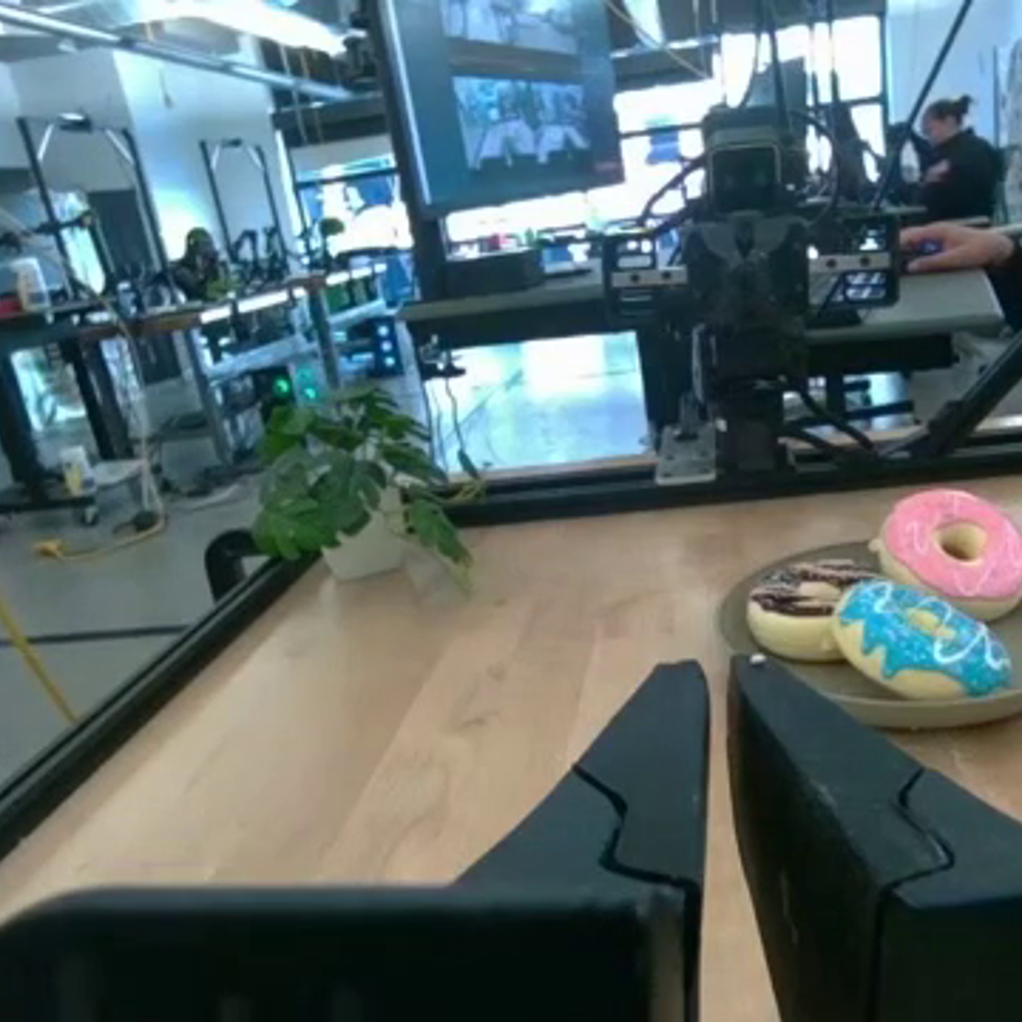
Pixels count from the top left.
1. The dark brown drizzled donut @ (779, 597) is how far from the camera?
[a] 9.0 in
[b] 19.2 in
[b] 19.2 in
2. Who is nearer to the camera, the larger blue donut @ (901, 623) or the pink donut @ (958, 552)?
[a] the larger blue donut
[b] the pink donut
[a] the larger blue donut
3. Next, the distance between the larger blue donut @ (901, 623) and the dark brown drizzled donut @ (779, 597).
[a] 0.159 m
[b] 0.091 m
[b] 0.091 m
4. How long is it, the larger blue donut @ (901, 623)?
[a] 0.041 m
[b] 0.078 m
[b] 0.078 m
